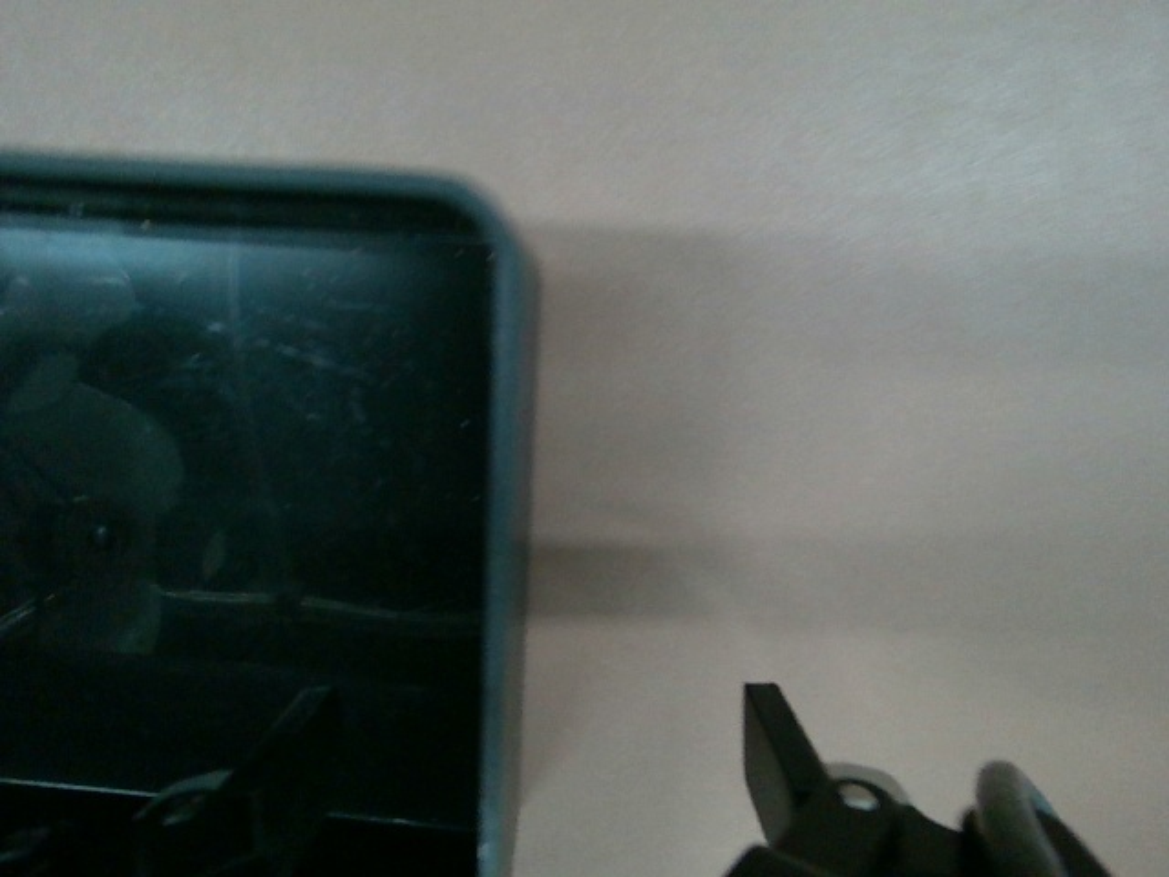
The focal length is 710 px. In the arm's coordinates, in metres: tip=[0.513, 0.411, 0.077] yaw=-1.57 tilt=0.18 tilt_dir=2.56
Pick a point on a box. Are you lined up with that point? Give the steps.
Box: pixel (265, 366)
Spot straight below the gripper: (577, 558)
Gap right in the picture ≈ -0.101 m
Gap up in the picture ≈ 0.065 m
Picture right, in the arm's axes = (cos(yaw), sin(yaw)) = (cos(-1.57), sin(-1.57)) = (0.001, -1.000)
Picture up, in the arm's axes = (-sin(yaw), cos(yaw)) = (1.000, 0.001)
Move = gap right * picture right + gap up * picture up = -0.101 * (0.001, -1.000) + 0.065 * (1.000, 0.001) = (0.065, 0.101) m
Target = tip + move = (0.513, 0.411) + (0.065, 0.101) = (0.578, 0.512) m
Length of the move = sqrt(0.065^2 + 0.101^2) = 0.120 m
Lined up (within 0.02 m)? 0.120 >= 0.02, so no
